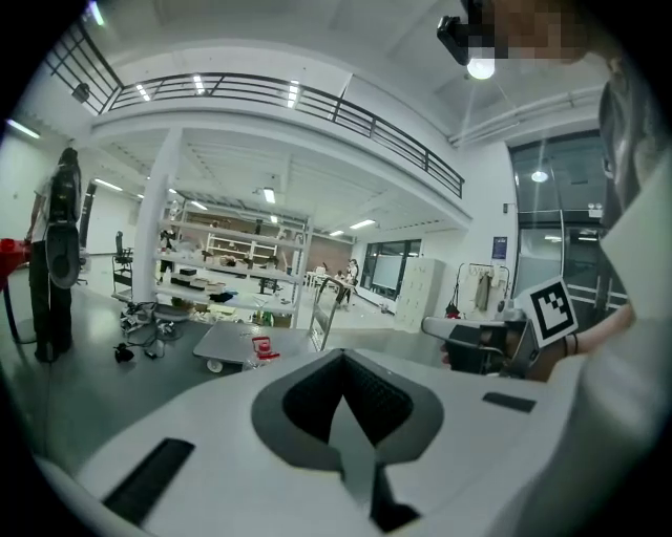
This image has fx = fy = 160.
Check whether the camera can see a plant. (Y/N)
N
Where in the image do you see a cart, and how far from the camera (in meters)?
(x=236, y=343), 1.14 m
